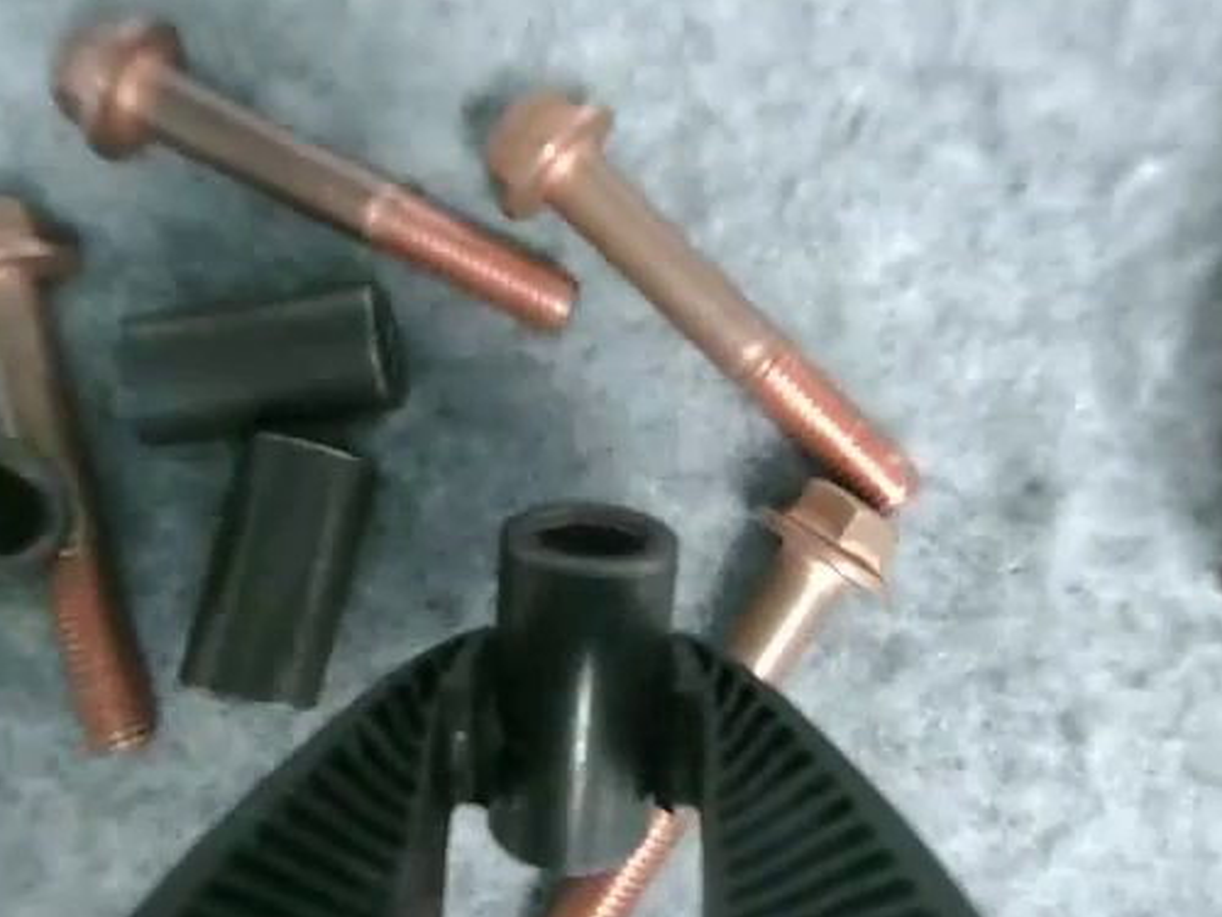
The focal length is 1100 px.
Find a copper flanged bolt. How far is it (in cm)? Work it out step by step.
Position in the image: (543, 150)
Edge pixels: (507, 111), (901, 505)
Apparent span = √((901 - 507)² + (505 - 111)²) = 557 px
Actual span ≈ 7.3 cm
Depth = focal length × actual span / apparent span = 1100 × 7.3 / 557 = 14.4 cm
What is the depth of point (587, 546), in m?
0.128
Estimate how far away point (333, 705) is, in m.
0.149
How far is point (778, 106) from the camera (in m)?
0.156
